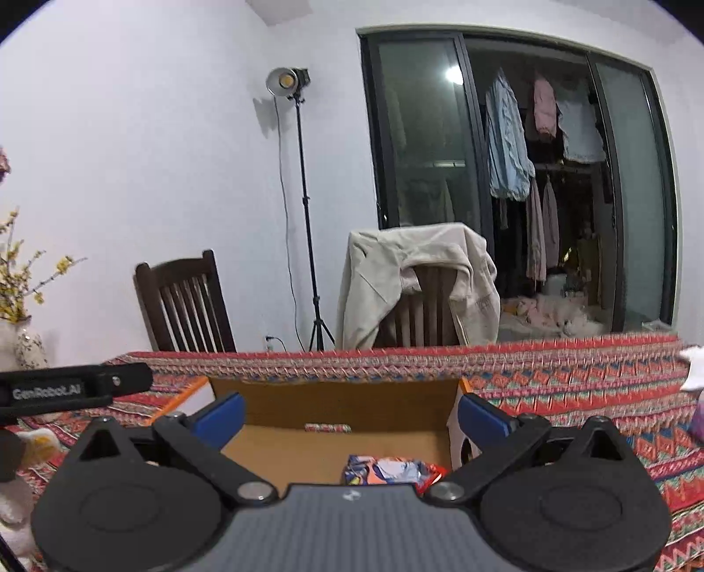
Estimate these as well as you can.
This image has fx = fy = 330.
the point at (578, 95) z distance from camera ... 1.86 metres
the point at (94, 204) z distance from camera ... 0.63 metres
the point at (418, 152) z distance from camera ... 1.80 metres
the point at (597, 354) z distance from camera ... 0.48 metres
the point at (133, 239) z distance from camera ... 0.79 metres
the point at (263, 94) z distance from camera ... 1.54 metres
